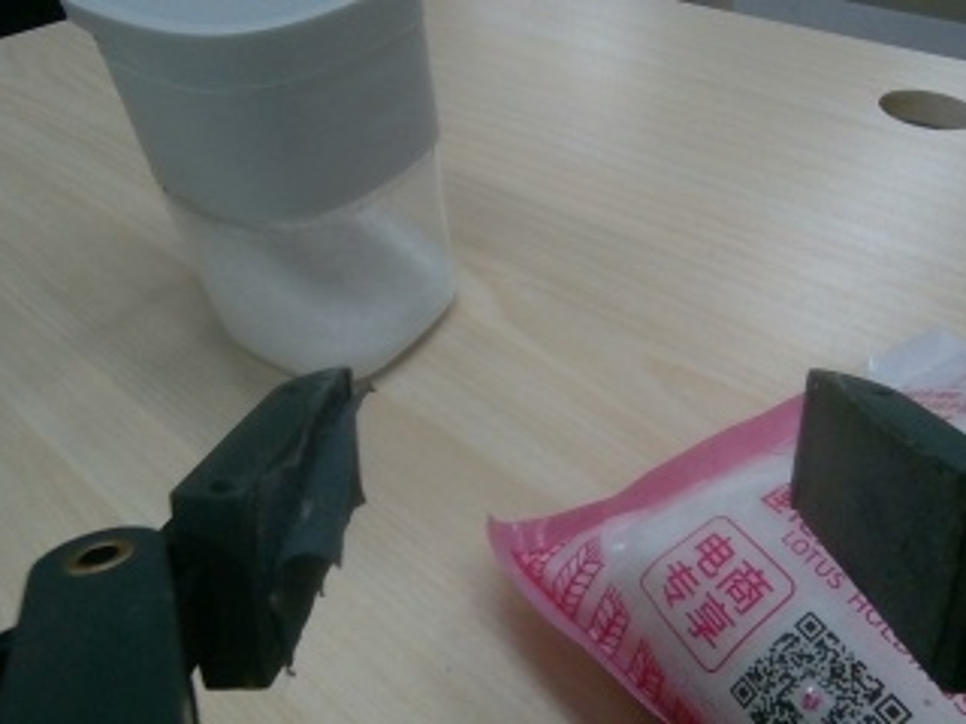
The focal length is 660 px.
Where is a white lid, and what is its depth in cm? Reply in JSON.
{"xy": [203, 43], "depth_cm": 14.2}
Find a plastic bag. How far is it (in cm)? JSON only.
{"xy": [683, 574], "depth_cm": 13.2}
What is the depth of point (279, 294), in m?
0.20
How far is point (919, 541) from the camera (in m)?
0.07
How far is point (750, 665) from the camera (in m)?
0.12
